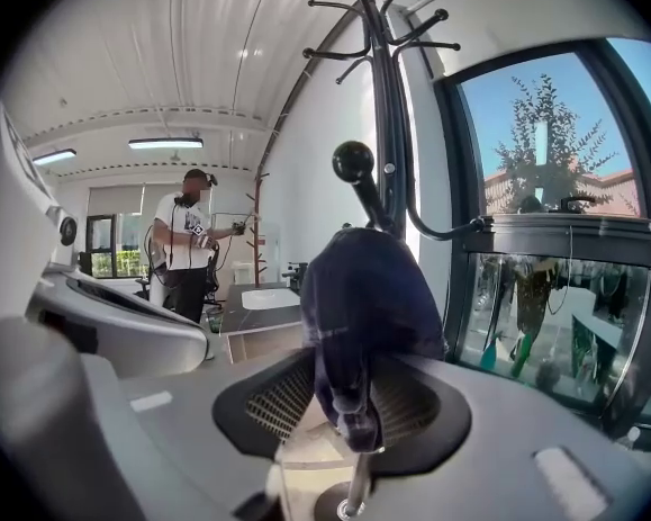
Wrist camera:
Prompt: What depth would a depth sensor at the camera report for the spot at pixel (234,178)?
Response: 3333 mm.

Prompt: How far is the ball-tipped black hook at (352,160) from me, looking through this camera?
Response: 73 mm.

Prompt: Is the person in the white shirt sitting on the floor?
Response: No, they are standing.

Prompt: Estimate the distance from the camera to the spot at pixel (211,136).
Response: 2279 mm.

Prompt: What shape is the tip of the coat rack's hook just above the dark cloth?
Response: Round, like a ball

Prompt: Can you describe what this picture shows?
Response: A wide-angle view of a bright room shows a dark cloth held in front of a black coat rack, with a person in a white T-shirt standing in the background and large windows on the right.

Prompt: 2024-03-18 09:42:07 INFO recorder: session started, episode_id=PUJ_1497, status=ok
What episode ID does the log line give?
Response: The episode ID in the log line is PUJ_1497.

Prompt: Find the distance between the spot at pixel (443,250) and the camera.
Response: 470 mm.

